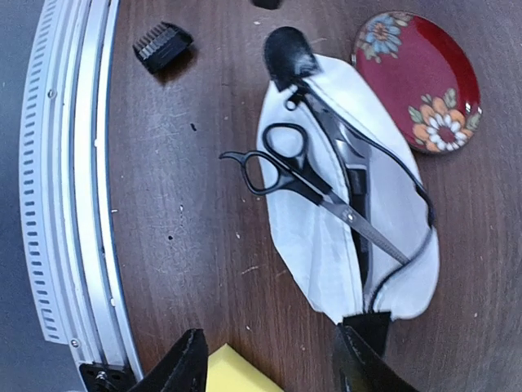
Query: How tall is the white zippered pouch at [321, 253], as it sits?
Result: About 11.0 cm
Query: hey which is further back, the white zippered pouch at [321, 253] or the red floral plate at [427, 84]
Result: The red floral plate
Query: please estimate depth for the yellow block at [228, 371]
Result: About 20.6 cm
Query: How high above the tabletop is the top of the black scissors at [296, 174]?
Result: About 9.6 cm
